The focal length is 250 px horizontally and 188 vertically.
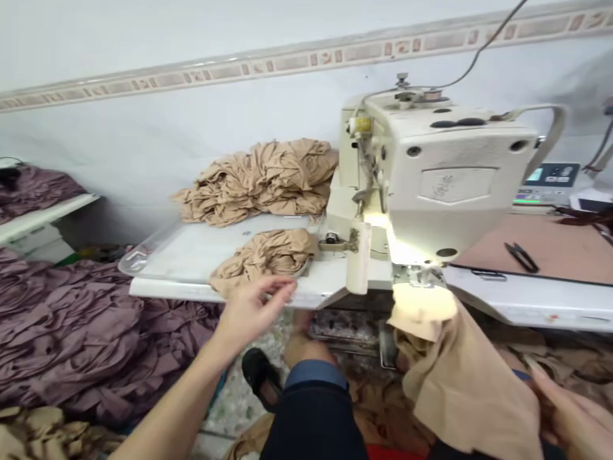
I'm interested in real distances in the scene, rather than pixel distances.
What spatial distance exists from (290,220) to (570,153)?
834 mm

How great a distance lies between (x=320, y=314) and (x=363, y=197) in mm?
1168

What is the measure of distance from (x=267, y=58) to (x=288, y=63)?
59 mm

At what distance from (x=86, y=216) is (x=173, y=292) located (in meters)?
1.253

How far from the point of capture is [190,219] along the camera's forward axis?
0.768m

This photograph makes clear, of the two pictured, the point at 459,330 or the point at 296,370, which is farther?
the point at 296,370

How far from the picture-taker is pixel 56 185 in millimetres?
1049

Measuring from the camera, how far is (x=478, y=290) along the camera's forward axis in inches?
17.90

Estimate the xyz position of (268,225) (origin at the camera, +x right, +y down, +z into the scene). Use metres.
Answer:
(-0.109, -0.019, 0.712)

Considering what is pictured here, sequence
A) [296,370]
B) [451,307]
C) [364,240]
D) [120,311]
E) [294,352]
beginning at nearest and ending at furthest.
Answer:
[364,240] < [451,307] < [296,370] < [294,352] < [120,311]

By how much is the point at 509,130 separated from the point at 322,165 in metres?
0.575

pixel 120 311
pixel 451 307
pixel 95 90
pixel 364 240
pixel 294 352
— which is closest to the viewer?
pixel 364 240

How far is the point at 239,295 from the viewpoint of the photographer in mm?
351

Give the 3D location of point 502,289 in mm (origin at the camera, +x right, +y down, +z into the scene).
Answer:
(343, 135, 450)

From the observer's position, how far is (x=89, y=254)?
4.881ft

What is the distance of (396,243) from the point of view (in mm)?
244

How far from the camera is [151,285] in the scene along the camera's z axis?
1.917 ft

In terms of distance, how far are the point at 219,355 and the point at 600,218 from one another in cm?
79.4

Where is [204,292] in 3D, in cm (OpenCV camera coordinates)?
(-21.6, 17.3, 54.9)

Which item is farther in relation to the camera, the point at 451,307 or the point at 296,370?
the point at 296,370

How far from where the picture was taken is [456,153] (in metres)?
0.155

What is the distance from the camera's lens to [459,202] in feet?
0.603

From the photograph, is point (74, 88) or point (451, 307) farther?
point (74, 88)
